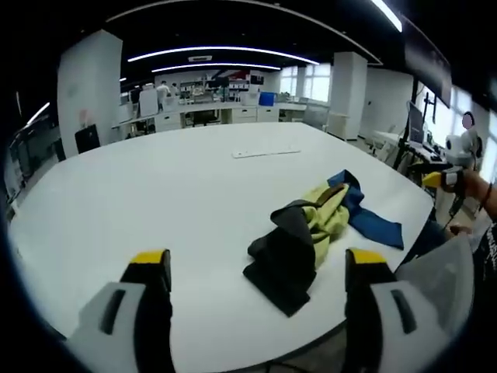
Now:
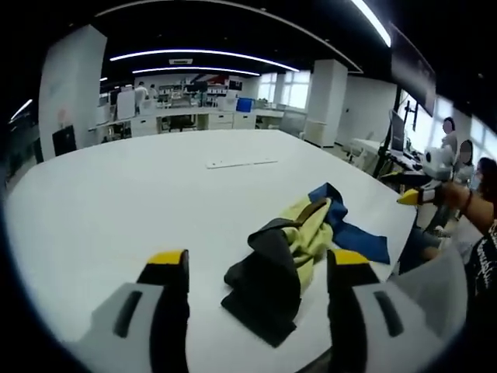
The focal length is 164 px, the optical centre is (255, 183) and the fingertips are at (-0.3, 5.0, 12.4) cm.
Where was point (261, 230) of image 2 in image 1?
[282, 208]
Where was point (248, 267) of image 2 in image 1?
[270, 241]
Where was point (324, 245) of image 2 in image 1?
[341, 225]
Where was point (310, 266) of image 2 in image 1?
[326, 243]
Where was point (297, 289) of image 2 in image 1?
[312, 262]
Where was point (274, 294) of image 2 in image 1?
[292, 265]
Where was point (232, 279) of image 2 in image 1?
[256, 250]
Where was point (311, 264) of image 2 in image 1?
[327, 242]
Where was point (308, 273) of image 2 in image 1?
[324, 250]
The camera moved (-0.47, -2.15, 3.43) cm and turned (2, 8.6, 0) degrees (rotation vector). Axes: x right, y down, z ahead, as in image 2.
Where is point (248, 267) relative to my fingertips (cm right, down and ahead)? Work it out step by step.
Match in image 1: (270, 241)
Lens distortion: too large to triangulate
Depth ≈ 22.9 cm
Right of the camera ≈ -1.2 cm
Down from the camera ≈ 12.9 cm
From the fingertips = (right, down, depth) − fingertips = (-1.2, 12.9, 22.9) − (-0.3, 5.0, 12.4) = (-0.9, 7.9, 10.5) cm
Between the fingers? no
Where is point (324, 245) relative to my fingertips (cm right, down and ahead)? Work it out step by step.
Match in image 1: (341, 225)
Lens distortion: too large to triangulate
Depth ≈ 26.8 cm
Right of the camera ≈ 12.8 cm
Down from the camera ≈ 11.3 cm
From the fingertips = (right, down, depth) − fingertips = (12.8, 11.3, 26.8) − (-0.3, 5.0, 12.4) = (13.1, 6.3, 14.4) cm
Between the fingers? no
